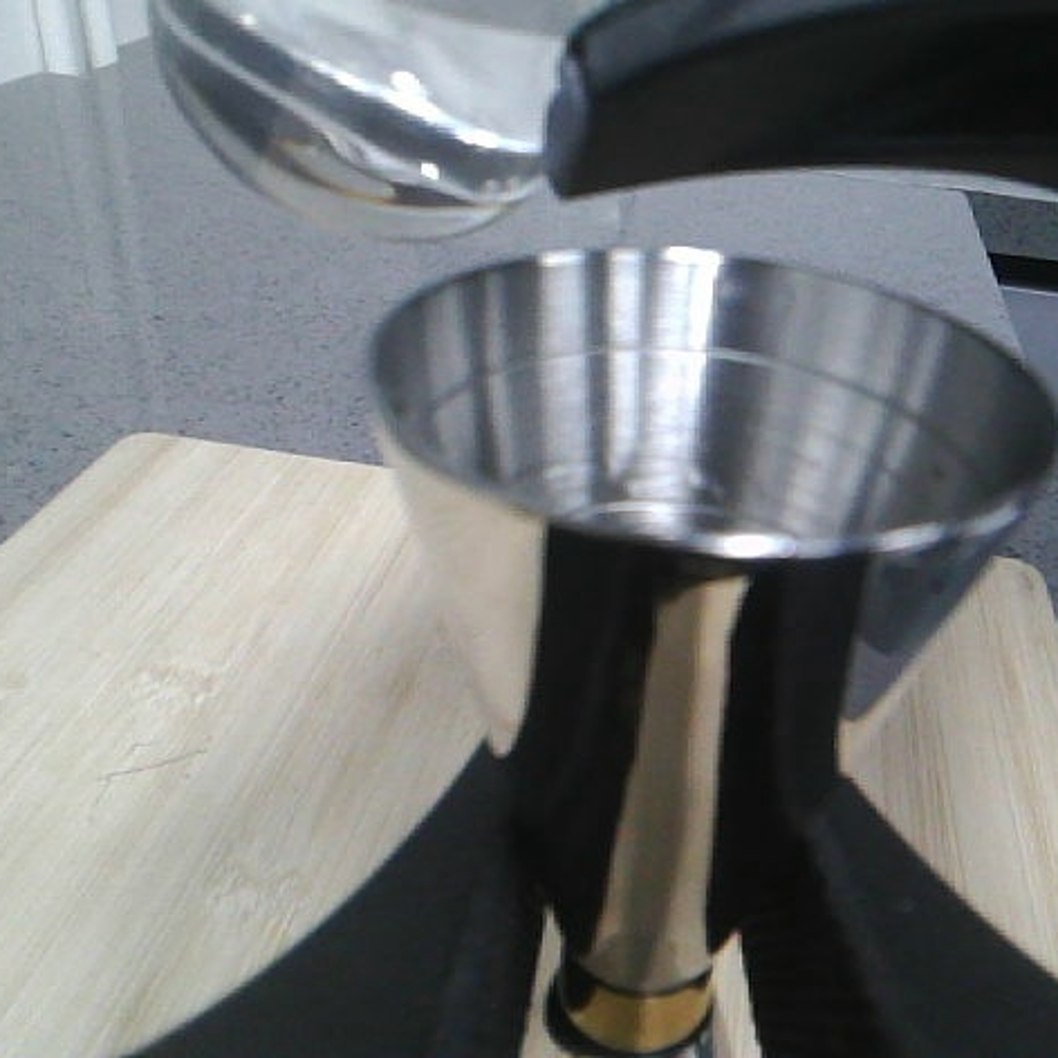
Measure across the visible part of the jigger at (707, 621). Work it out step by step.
Actual size ≈ 3.7 cm
Endpoints: (474, 689), (1004, 536)
Apparent size = √((1004 - 474)² + (689 - 536)²) = 552 px
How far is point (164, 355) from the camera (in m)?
0.426
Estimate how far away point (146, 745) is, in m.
0.238
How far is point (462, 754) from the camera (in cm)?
24.3
